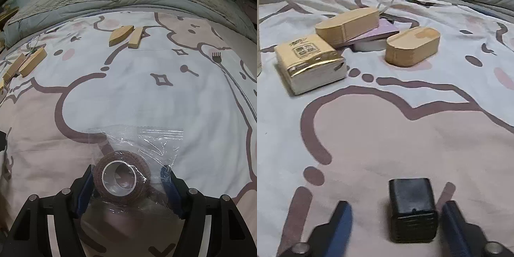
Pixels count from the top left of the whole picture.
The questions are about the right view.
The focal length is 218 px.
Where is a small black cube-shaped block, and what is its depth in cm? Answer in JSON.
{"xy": [413, 215], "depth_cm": 10.6}
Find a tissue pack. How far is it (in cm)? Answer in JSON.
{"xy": [311, 62], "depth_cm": 17.1}
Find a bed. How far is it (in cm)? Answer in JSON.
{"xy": [467, 135], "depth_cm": 17.0}
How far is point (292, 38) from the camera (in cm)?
24.1
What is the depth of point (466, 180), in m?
0.144
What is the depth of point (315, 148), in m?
0.144
